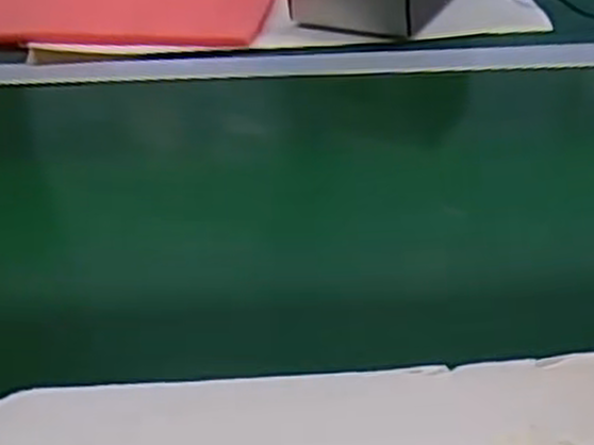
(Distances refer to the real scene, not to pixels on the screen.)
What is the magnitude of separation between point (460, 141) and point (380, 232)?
0.619 feet

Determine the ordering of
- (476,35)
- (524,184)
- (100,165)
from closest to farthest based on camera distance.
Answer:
(476,35) < (524,184) < (100,165)

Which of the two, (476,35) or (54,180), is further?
(54,180)

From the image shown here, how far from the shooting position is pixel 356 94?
1285mm

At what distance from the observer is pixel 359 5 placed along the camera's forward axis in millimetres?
785

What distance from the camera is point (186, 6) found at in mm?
933

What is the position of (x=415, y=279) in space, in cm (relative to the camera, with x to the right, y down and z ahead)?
(18.6, 8.9, 129.7)

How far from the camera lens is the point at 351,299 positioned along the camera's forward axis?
4.370 ft

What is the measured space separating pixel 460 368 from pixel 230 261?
1.013 m

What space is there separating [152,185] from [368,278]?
14.79 inches

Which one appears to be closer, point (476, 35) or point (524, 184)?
point (476, 35)

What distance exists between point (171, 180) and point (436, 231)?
1.437 feet

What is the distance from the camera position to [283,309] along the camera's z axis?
53.76 inches

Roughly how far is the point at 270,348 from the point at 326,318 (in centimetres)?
10.1

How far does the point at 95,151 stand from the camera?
1.356 meters

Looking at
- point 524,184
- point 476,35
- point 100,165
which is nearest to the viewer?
point 476,35

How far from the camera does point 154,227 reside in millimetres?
1393

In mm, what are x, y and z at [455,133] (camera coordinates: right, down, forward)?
(239, -133, 1255)

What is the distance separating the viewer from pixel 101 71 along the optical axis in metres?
0.854

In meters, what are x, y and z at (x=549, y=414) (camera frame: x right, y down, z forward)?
(0.121, 0.092, 0.386)

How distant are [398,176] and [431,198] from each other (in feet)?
0.201

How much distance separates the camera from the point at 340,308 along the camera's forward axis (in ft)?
4.395
